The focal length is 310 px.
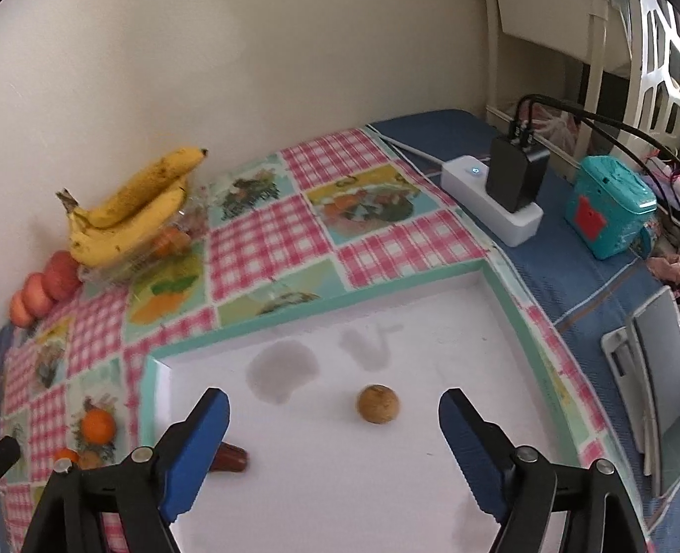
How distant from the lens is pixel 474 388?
0.19 metres

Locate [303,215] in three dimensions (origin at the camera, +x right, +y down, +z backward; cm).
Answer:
(-3.9, -6.5, -32.1)

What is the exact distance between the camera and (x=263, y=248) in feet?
0.96

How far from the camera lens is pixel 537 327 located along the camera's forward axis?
8.07 inches

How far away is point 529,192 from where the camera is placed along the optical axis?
22.8 cm

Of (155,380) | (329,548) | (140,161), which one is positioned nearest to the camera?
(329,548)

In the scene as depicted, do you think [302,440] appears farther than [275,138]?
No

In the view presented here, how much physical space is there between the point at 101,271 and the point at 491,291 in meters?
0.40

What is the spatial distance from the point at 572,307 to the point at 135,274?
47.7 cm

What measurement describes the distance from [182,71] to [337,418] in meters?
0.44

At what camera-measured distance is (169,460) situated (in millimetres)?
60

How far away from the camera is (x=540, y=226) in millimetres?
268

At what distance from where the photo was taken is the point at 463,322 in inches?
8.55

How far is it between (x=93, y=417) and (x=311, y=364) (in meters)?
0.22

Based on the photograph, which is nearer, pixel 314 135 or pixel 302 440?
pixel 302 440

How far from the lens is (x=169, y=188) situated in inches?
12.13

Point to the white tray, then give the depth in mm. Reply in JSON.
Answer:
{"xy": [497, 287], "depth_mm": 206}

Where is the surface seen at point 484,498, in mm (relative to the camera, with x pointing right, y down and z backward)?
(40, 58, -59)

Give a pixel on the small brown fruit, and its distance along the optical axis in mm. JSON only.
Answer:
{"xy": [378, 404], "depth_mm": 172}
